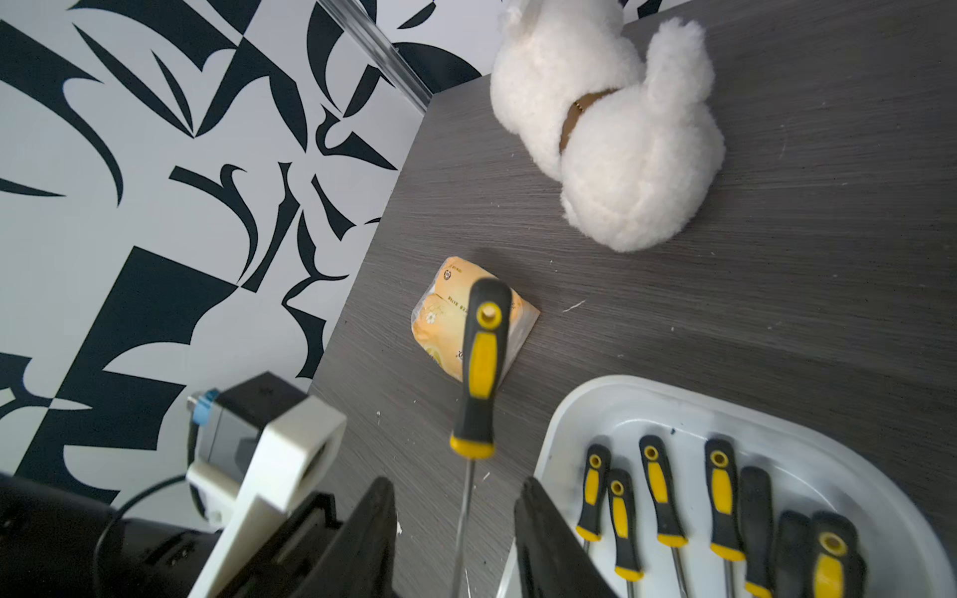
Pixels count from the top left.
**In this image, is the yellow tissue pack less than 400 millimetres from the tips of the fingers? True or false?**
True.

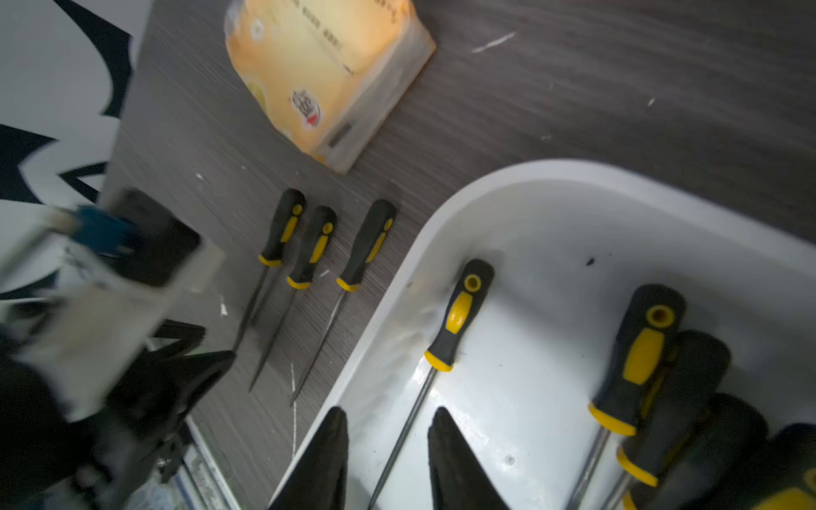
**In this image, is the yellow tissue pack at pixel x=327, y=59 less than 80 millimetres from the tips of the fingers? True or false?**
False.

